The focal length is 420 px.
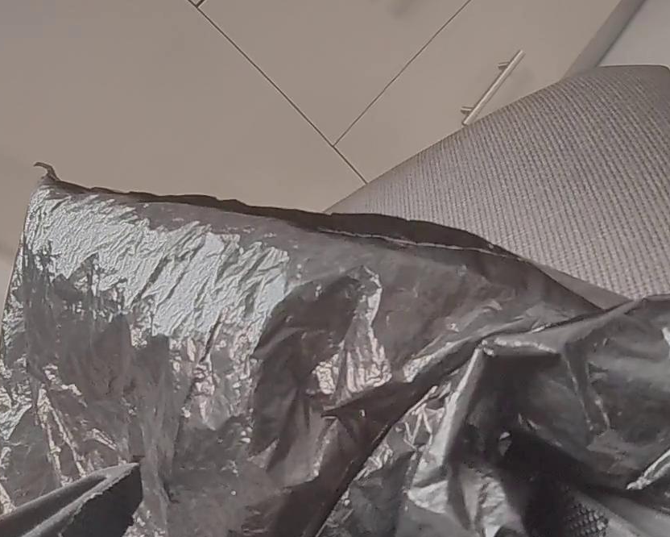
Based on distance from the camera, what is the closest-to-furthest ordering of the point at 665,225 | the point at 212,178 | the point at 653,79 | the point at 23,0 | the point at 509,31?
the point at 665,225
the point at 653,79
the point at 23,0
the point at 212,178
the point at 509,31

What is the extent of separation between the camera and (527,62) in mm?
584

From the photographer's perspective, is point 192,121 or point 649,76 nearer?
point 649,76

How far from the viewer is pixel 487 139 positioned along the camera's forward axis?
0.164 meters

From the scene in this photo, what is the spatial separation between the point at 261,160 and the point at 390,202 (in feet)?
1.047

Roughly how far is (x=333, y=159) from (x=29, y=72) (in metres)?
0.351

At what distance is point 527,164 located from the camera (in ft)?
0.466

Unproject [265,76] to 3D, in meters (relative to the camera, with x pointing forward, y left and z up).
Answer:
(0.430, 0.075, 0.211)

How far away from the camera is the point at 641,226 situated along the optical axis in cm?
10.2

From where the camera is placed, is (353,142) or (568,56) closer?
(353,142)

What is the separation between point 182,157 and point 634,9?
1.010m

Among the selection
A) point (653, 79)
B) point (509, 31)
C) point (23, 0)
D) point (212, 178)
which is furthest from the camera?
point (509, 31)

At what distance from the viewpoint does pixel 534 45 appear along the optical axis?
1.892 ft

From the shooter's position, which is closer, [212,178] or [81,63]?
[81,63]

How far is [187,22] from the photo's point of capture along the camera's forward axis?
36.9cm

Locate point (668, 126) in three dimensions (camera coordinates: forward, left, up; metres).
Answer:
(0.114, -0.112, 0.047)

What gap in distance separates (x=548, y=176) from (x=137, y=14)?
0.402m

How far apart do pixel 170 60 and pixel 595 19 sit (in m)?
0.719

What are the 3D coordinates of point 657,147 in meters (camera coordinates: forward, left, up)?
(0.111, -0.104, 0.039)

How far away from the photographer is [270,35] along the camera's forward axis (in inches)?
16.22

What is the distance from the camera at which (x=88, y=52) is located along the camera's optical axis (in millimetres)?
339

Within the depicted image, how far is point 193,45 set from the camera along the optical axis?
382 mm

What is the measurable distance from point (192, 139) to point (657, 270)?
0.430 meters
